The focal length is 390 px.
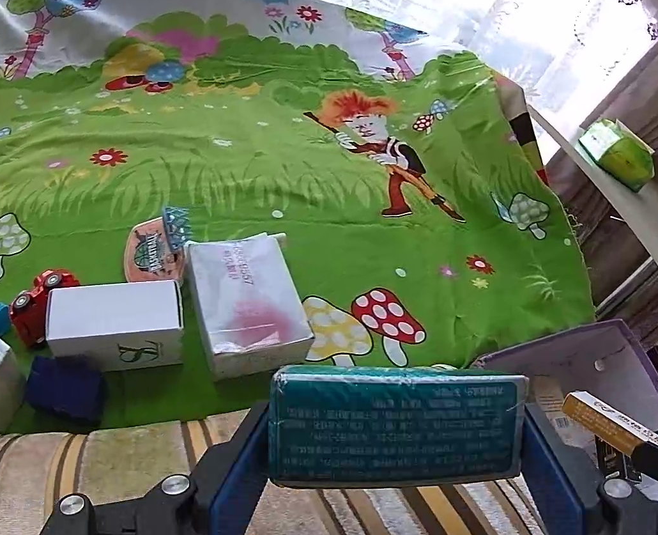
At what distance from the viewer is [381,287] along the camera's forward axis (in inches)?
13.08

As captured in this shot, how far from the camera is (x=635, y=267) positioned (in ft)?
3.397

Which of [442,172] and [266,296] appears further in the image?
[442,172]

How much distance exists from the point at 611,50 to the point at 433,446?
1066 millimetres

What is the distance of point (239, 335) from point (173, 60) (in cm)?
44.9

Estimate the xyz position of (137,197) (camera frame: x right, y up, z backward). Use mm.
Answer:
(-171, 63, -317)

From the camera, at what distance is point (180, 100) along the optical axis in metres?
0.451

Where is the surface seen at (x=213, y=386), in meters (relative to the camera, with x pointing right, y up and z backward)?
(-0.074, -0.072, -0.232)

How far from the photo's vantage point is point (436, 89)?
530 mm

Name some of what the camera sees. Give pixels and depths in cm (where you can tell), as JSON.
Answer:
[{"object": "pink-stained white box", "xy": [249, 302], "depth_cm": 24.1}, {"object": "wide teal box", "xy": [396, 426], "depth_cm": 9.2}, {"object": "green cartoon sheet", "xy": [249, 167], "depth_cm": 38.7}, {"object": "red toy car", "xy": [35, 298]}, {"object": "dark blue block", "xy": [64, 388], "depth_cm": 17.7}, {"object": "purple box", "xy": [607, 353], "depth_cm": 43.7}]

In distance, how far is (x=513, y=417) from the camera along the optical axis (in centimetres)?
9.2

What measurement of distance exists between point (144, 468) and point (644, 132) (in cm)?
120.8

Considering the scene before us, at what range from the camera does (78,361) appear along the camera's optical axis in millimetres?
189

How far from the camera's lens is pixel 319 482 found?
90mm

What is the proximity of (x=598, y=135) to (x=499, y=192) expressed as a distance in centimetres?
31.4

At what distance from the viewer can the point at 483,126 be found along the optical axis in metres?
0.502

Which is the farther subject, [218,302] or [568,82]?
[568,82]

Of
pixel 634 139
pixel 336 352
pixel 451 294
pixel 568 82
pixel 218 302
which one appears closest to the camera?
pixel 218 302
